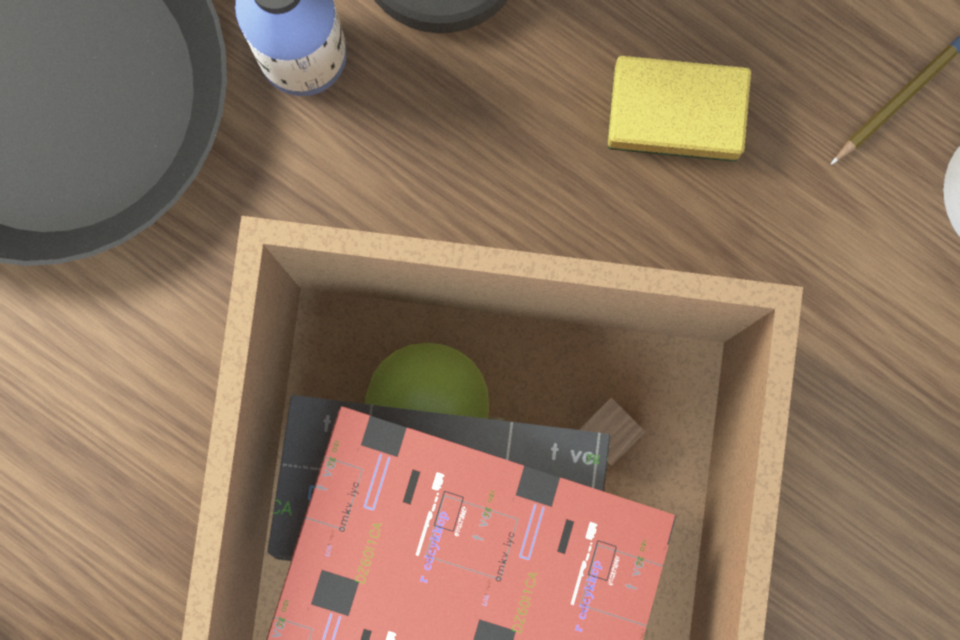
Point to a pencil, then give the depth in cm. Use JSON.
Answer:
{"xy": [900, 98], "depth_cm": 125.0}

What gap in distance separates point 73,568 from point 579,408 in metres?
0.337

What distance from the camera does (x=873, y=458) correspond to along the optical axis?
123.6 centimetres

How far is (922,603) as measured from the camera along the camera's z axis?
4.026 feet

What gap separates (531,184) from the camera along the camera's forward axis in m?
1.252

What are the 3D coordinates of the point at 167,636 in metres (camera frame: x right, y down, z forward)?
(-0.198, 0.200, 1.225)

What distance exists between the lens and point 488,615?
106.6cm

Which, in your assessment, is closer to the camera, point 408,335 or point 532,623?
point 532,623

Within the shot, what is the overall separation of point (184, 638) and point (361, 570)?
0.106 m

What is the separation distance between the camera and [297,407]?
1119mm

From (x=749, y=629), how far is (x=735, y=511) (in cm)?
9.0

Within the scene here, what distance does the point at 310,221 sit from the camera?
49.22 inches

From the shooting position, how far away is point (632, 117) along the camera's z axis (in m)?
1.224

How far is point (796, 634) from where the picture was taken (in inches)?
48.24

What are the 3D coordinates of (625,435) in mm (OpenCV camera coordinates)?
(90, 72, 1204)

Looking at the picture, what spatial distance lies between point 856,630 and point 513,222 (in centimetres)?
33.9

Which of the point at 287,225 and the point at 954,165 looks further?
the point at 954,165
